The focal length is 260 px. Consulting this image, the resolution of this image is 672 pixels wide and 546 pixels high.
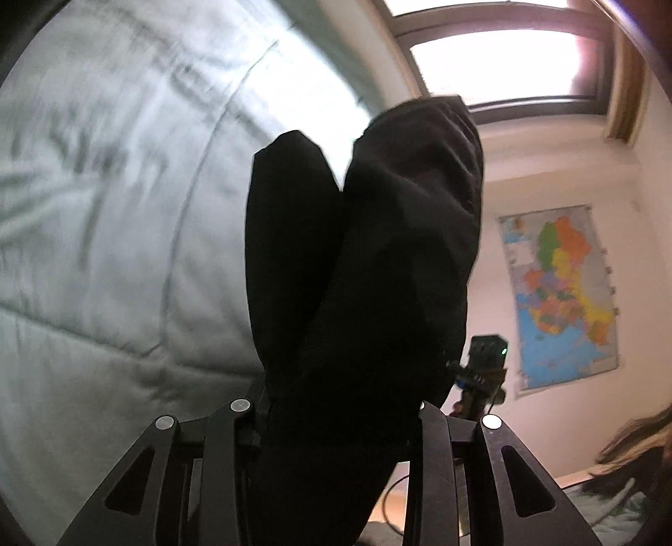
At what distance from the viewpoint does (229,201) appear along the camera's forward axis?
287 millimetres

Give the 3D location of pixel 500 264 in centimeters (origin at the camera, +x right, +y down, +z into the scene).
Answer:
(85.1, -10.9, 110.4)

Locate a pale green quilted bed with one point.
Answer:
(105, 235)

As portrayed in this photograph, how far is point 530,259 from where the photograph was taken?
3.327 ft

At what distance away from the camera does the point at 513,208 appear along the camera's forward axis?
42.53 inches

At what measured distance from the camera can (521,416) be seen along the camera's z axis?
861 mm

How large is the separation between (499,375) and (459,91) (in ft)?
4.046

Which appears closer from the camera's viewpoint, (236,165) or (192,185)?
(192,185)

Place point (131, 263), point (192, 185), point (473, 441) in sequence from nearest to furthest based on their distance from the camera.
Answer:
point (473, 441) → point (131, 263) → point (192, 185)

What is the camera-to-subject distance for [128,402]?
153mm

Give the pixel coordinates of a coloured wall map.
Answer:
(559, 294)

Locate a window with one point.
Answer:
(496, 63)

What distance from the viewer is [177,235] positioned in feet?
0.725

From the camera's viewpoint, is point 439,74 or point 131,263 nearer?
point 131,263

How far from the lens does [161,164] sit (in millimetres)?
201

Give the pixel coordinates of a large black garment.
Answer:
[370, 261]

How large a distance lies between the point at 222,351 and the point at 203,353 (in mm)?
23

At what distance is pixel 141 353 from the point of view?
6.84 inches

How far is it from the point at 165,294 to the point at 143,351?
0.057 meters

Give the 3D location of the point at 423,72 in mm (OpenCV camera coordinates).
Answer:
(404, -930, 786)

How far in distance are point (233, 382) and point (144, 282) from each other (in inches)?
5.19
